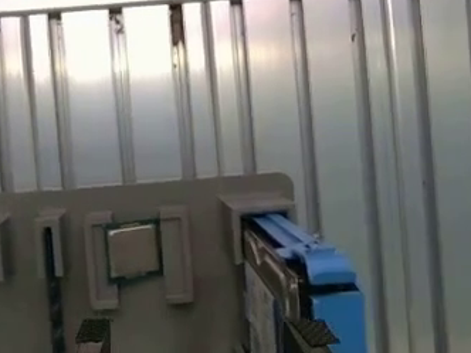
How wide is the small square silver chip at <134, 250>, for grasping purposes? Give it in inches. 1.2 inches
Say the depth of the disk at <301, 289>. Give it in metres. 0.215 metres
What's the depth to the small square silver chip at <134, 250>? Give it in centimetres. 35.3 centimetres
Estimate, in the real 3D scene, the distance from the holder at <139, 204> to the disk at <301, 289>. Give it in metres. 0.161 metres
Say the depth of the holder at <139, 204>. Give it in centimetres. 36.1 centimetres
